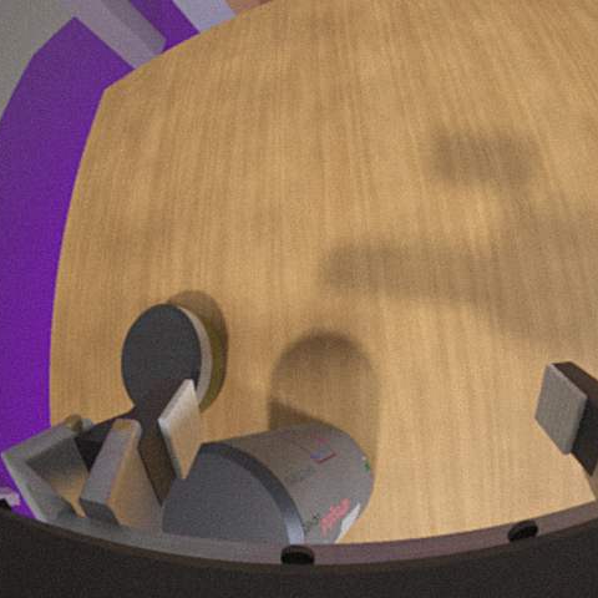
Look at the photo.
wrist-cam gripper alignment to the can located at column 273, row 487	Left: 35 mm, then down: 41 mm.
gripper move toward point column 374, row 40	Right: 26 mm, then up: 202 mm, then forward: 256 mm.
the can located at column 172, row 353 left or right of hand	Left.
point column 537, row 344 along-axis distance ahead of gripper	93 mm.
